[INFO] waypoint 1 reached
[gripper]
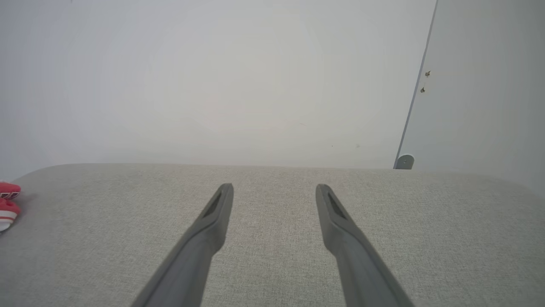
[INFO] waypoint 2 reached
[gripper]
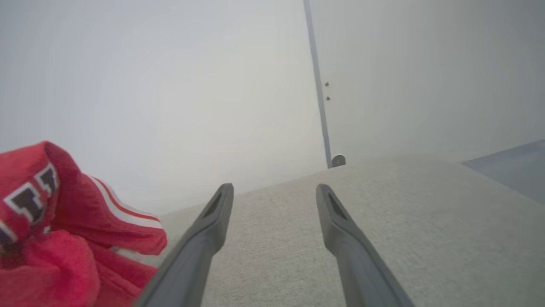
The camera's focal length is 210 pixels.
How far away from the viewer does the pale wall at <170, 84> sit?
approx. 48.2 cm
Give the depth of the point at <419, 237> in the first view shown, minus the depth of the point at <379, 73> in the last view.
-35.4 cm
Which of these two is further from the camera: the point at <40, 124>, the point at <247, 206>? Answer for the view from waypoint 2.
the point at <40, 124>
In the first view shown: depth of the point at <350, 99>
approx. 49.0 cm
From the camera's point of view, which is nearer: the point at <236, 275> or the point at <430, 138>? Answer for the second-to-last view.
the point at <236, 275>
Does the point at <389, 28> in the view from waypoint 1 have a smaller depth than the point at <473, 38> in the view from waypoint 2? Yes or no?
yes
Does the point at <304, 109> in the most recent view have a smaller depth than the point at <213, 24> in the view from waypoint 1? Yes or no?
no
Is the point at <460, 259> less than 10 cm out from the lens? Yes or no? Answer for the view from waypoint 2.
no
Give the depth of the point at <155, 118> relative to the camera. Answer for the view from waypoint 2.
approx. 50.8 cm
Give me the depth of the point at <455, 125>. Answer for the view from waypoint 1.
approx. 54.7 cm
